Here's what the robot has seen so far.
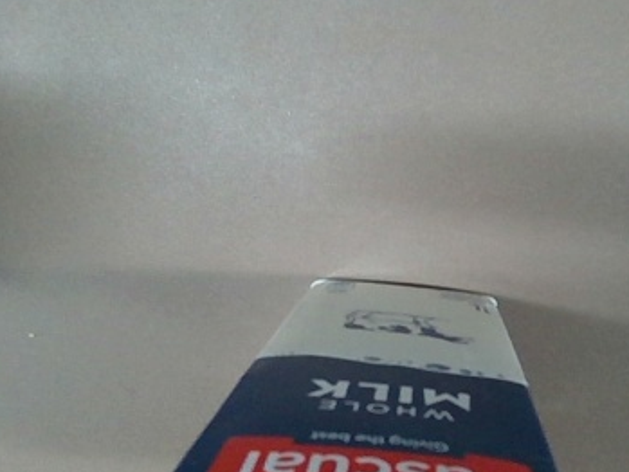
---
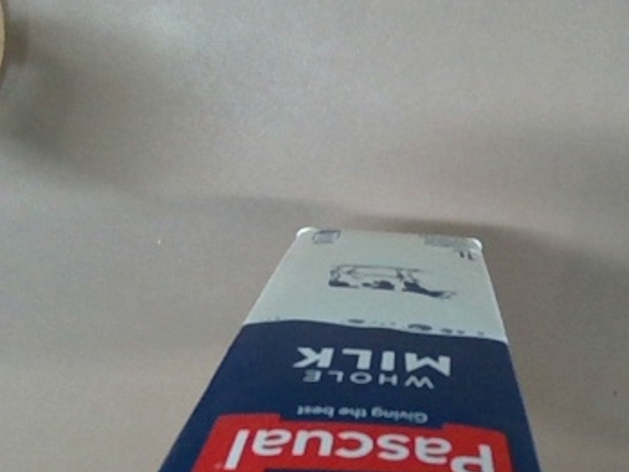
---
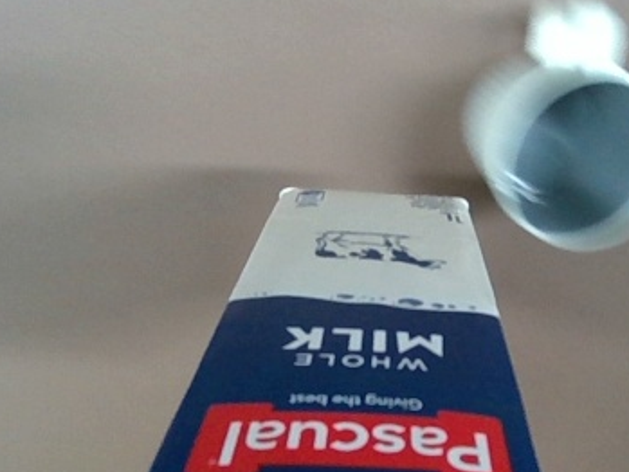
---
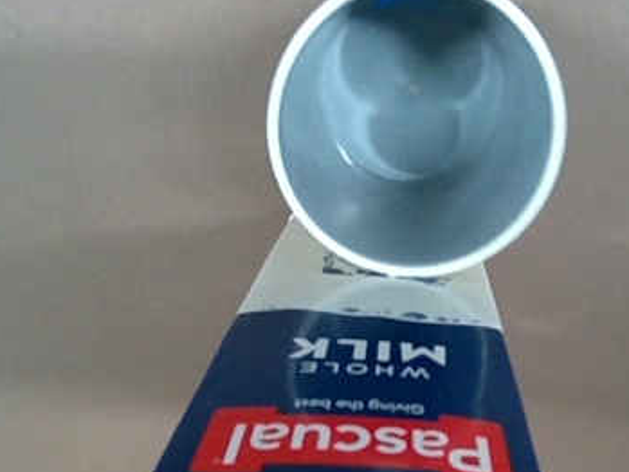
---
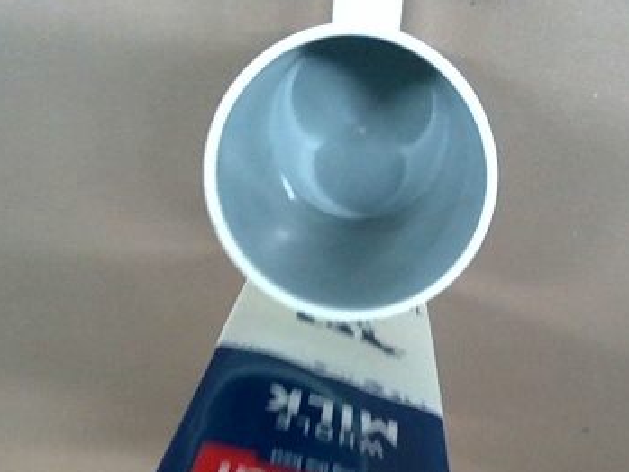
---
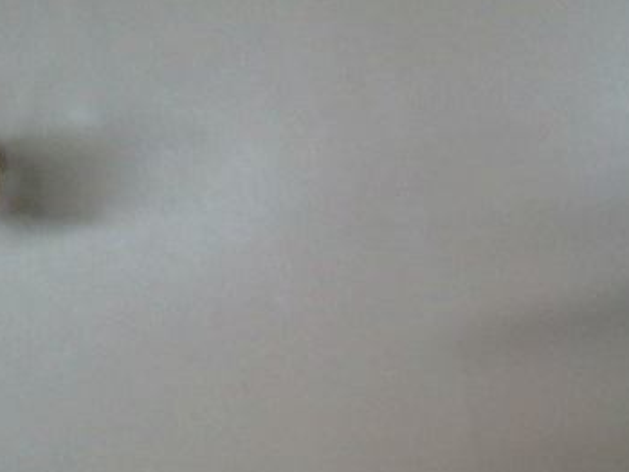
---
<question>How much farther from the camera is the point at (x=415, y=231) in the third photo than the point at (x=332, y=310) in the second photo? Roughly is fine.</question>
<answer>3 centimetres</answer>
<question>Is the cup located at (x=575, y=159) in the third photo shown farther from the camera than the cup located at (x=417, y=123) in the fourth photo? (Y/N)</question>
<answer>Y</answer>
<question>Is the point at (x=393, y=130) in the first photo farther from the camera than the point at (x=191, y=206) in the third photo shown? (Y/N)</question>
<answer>N</answer>
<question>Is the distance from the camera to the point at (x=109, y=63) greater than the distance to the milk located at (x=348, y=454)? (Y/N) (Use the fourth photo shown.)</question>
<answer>Y</answer>
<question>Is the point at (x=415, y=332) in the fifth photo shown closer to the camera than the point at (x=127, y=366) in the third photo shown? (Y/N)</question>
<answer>Y</answer>
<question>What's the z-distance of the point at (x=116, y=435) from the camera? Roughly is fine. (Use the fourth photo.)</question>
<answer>36 centimetres</answer>
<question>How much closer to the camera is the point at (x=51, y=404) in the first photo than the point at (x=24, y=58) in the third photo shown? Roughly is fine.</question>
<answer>10 centimetres</answer>
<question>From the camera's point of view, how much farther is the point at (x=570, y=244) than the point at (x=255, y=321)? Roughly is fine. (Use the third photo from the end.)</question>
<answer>13 centimetres</answer>
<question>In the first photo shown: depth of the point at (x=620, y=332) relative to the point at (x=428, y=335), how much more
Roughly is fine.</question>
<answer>6 centimetres</answer>
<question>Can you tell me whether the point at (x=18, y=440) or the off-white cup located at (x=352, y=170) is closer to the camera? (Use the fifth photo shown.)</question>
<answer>the off-white cup located at (x=352, y=170)</answer>
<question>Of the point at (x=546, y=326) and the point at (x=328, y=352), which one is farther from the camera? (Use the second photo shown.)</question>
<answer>the point at (x=546, y=326)</answer>
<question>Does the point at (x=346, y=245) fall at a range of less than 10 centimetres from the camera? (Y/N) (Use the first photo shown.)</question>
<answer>N</answer>
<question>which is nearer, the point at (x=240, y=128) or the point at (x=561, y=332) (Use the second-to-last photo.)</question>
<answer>the point at (x=240, y=128)</answer>
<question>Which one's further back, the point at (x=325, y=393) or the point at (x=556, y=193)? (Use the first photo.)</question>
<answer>the point at (x=556, y=193)</answer>
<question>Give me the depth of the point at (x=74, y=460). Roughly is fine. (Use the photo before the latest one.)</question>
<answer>35 centimetres</answer>
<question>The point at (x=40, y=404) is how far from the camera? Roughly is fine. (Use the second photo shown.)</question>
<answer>42 centimetres</answer>
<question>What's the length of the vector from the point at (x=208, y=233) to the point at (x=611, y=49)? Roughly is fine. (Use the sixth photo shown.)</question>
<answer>37 centimetres</answer>
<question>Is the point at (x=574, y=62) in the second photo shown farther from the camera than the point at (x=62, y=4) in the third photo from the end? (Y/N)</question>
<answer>Y</answer>
